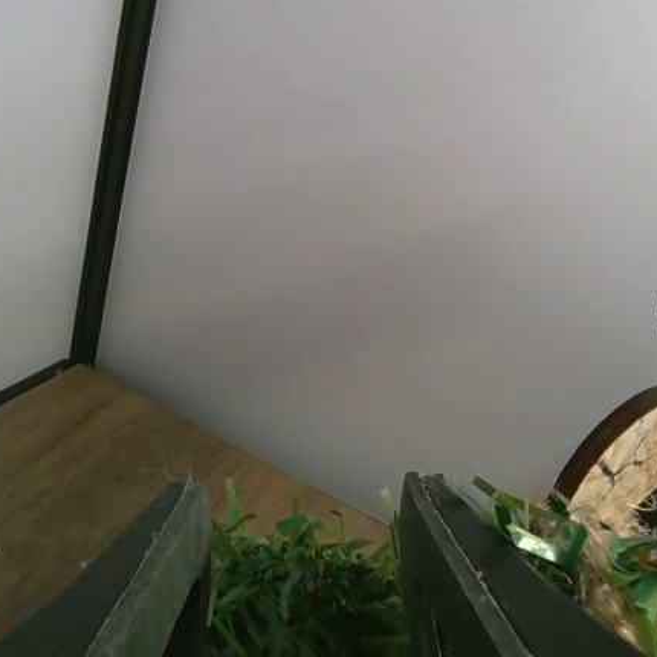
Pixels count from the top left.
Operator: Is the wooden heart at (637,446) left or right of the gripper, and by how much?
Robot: 6.7 cm to the right
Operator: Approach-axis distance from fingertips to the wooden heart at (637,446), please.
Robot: 2.4 cm
